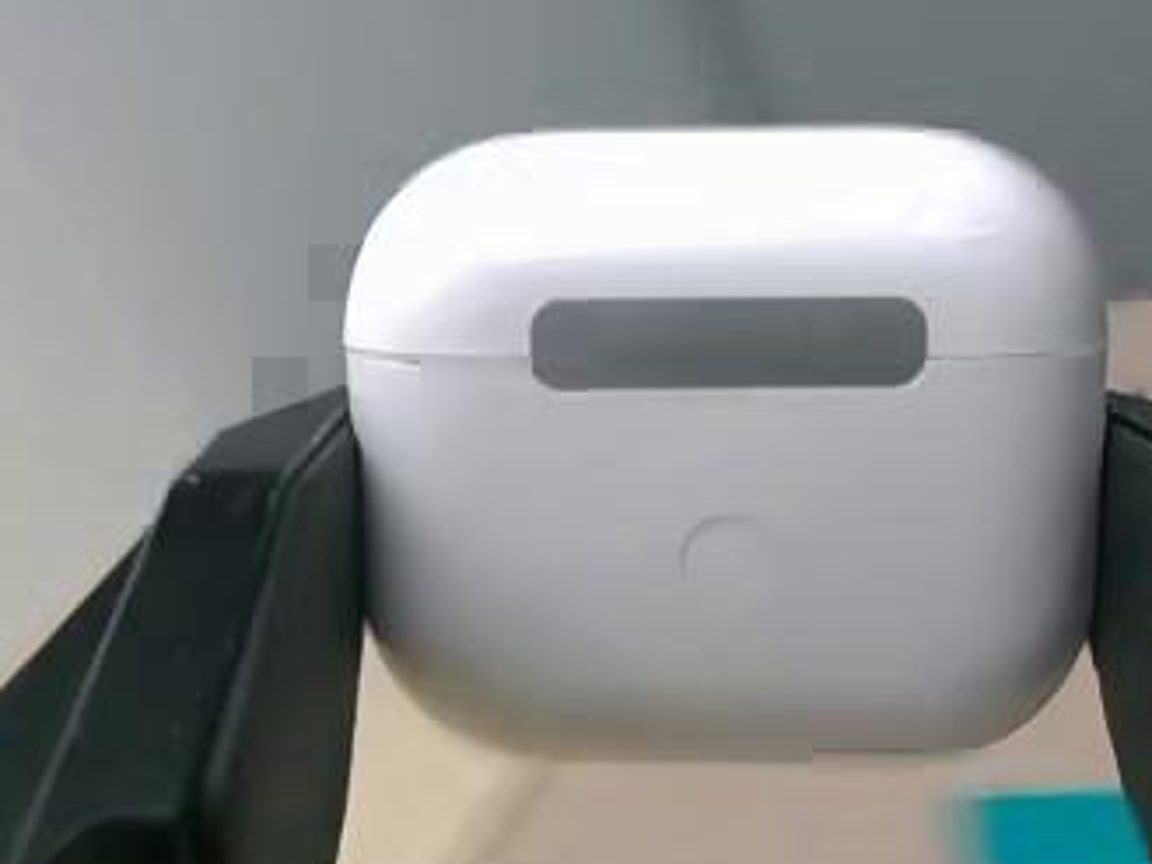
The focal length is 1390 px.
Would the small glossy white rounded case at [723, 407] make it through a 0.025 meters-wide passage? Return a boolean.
false

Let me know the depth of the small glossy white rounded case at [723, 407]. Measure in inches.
Looks like 3.4 inches.

